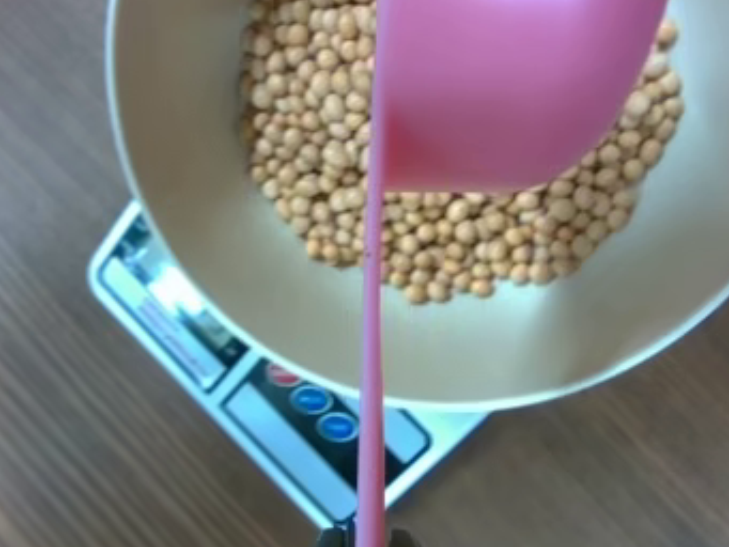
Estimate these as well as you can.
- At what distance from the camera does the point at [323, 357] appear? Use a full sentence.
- Judging by eye, the point at [323, 357] is 17.6 cm from the camera.
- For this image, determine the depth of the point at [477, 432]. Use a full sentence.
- The point at [477, 432] is at a depth of 26.3 cm.
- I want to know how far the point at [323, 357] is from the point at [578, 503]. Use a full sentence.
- The vector from the point at [323, 357] to the point at [578, 503] has a length of 13.7 cm.
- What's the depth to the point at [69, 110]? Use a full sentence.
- The scene depth at the point at [69, 110] is 29.5 cm.
